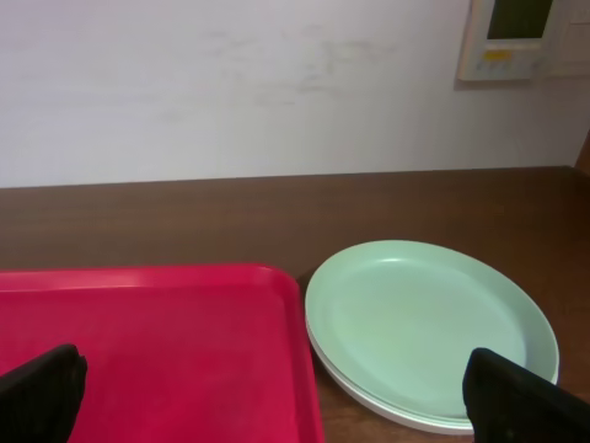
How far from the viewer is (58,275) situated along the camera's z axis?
14.78 inches

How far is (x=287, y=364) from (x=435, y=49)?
47.6 cm

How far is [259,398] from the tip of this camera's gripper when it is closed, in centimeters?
20.6

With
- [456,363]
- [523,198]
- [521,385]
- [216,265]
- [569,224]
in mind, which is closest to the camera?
[521,385]

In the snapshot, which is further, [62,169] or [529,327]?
[62,169]

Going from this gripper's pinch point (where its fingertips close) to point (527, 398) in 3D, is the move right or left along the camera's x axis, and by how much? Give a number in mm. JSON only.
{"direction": "right", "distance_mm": 48}

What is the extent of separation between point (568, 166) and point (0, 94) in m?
0.88

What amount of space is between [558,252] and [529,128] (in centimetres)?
26.7

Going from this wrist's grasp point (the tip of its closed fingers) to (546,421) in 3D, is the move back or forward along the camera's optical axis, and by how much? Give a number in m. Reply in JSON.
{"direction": "back", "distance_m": 0.025}

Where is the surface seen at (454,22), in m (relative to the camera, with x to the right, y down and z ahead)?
(0.214, -0.268, 0.546)

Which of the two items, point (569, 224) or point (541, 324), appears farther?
point (569, 224)

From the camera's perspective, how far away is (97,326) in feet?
1.09

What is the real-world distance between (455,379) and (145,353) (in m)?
0.23

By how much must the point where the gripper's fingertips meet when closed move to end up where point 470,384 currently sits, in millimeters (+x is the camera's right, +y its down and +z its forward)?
(46, 3, 0)

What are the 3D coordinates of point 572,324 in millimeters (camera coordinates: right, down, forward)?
(242, 90, 362)

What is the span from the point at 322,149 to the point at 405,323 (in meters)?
0.34

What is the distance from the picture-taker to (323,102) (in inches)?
22.85

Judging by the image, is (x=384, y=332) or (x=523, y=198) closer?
(x=384, y=332)

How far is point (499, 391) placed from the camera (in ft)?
0.27

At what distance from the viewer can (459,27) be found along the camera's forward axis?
1.805 feet

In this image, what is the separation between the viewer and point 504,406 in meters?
0.08

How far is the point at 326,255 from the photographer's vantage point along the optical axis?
44.1 cm

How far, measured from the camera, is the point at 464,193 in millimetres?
585

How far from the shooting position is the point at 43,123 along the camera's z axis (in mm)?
546

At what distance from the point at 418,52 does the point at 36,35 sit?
509mm

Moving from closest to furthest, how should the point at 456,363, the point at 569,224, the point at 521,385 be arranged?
the point at 521,385
the point at 456,363
the point at 569,224

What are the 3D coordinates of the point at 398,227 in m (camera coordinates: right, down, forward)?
(0.127, 0.007, 0.500)
